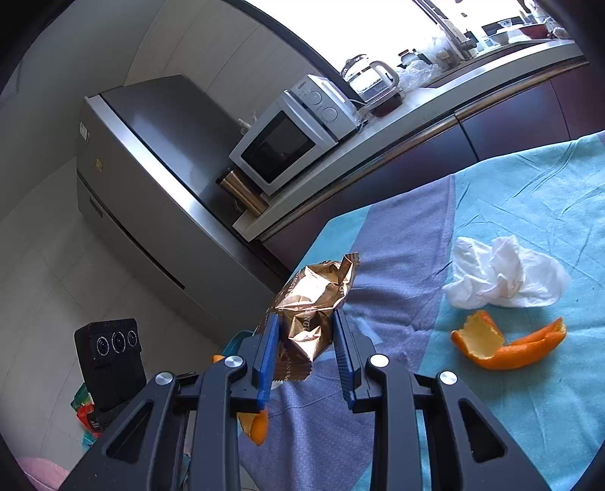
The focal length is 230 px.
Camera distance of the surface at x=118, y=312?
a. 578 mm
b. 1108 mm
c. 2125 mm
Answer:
b.
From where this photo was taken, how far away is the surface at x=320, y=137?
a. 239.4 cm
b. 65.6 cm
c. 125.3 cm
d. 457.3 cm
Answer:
b.
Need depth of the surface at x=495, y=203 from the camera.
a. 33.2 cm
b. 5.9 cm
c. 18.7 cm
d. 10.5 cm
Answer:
c.
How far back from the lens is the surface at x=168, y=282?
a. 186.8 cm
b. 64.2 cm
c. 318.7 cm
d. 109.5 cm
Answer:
d.
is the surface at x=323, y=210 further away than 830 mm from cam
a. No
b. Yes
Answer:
a.
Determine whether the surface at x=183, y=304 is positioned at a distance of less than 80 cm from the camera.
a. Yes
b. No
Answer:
b.
